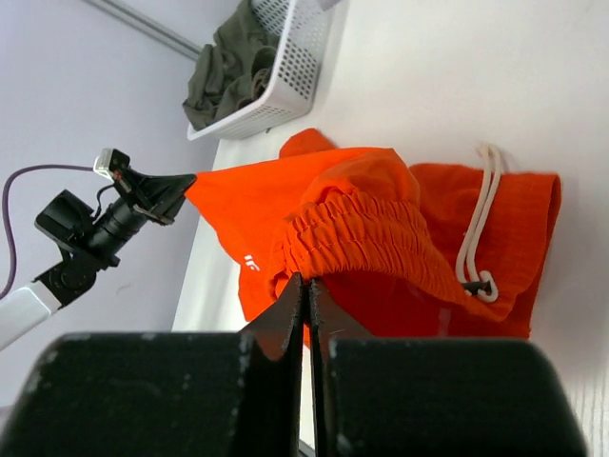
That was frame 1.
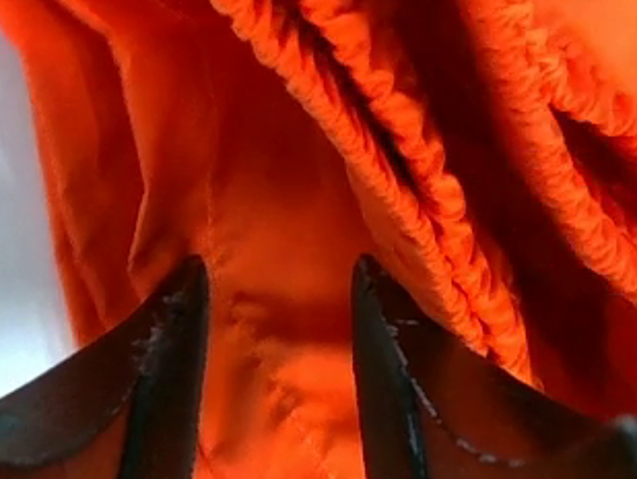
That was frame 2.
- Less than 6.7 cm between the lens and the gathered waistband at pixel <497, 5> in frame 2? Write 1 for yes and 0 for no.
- 0
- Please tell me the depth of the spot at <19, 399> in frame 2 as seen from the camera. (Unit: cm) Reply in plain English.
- Approximately 8 cm.
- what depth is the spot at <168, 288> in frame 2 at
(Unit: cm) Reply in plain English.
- 13 cm.
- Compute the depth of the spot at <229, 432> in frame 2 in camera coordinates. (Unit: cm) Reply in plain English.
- About 16 cm.
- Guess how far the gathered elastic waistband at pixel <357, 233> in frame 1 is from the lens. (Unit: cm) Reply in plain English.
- It's 17 cm away.
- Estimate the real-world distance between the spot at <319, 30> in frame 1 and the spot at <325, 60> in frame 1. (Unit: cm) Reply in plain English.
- Somewhere around 5 cm.
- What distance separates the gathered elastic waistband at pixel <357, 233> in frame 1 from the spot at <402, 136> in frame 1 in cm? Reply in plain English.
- Close to 33 cm.
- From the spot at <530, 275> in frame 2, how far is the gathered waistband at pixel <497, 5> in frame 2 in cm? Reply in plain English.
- It comes to 6 cm.
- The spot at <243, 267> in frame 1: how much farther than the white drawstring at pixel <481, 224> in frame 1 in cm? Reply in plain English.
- 24 cm more distance.
